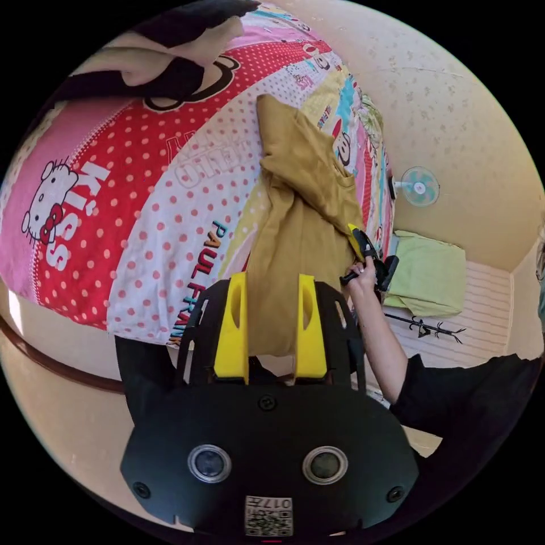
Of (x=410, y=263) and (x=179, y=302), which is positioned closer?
(x=179, y=302)

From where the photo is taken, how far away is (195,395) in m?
0.046

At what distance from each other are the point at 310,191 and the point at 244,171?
0.138m

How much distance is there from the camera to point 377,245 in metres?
0.863

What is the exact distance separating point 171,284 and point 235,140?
0.757 ft

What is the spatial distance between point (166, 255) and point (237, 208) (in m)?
0.118

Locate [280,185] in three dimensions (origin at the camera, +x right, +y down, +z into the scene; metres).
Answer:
(0.009, -0.162, 0.252)

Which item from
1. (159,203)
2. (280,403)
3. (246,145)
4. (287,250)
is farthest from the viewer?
(287,250)

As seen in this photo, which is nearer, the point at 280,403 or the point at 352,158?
the point at 280,403

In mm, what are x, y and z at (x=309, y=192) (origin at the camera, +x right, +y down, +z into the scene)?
(67, -170, 284)

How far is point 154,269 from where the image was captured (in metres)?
0.150

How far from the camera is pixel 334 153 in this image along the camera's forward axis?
0.382 m

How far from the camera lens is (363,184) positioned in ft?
1.959

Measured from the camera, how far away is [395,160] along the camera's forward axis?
1031 millimetres

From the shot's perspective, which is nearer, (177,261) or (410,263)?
(177,261)

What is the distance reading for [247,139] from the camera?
0.201m

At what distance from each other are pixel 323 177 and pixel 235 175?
0.803ft

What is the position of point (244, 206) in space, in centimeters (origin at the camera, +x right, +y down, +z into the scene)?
(-4.6, -10.8, 22.6)

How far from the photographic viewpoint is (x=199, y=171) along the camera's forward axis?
0.167 m

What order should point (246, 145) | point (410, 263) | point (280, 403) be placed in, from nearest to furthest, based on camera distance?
point (280, 403) → point (246, 145) → point (410, 263)

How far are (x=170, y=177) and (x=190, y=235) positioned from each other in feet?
0.253

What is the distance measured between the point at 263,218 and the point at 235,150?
121 mm

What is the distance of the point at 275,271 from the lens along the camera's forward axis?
0.280 meters
